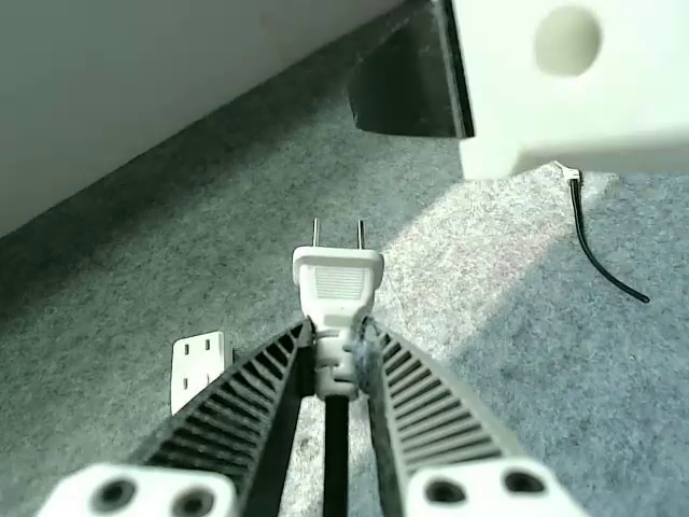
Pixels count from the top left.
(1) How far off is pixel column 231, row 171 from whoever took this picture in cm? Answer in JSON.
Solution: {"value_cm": 42.6}
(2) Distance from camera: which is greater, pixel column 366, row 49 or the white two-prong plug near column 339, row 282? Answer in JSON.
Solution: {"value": "pixel column 366, row 49"}
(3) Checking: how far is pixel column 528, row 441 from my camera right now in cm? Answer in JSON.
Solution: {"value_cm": 23.5}
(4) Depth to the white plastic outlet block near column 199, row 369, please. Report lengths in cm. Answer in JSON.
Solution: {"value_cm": 26.5}
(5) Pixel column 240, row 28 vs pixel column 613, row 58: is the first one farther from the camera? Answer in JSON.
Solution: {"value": true}
